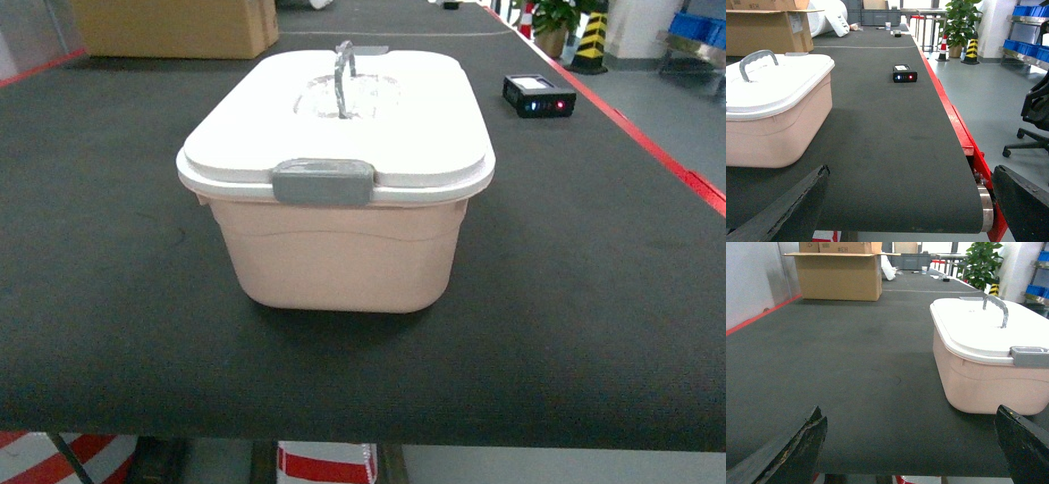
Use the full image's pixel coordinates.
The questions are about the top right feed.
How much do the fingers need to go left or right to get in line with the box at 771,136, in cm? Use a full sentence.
The sideways correction needed to align the end effector with the box at 771,136 is 21.3 centimetres left.
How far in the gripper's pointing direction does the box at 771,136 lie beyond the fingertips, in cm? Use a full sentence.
Measured along the approach axis, the fingertips are short of the box at 771,136 by 20.4 centimetres.
